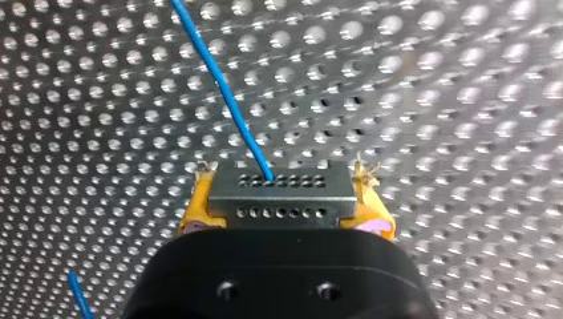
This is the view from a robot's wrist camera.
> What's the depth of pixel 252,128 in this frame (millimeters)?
Looks like 258 millimeters.
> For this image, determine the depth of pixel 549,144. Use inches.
Roughly 8.3 inches from the viewpoint.
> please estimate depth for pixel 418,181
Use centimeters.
Looks like 24.3 centimeters.
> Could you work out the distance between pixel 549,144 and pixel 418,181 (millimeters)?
Estimated: 69 millimeters.
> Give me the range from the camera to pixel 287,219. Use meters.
Somewhere near 0.118 meters.
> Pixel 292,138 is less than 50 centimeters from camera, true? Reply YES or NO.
YES
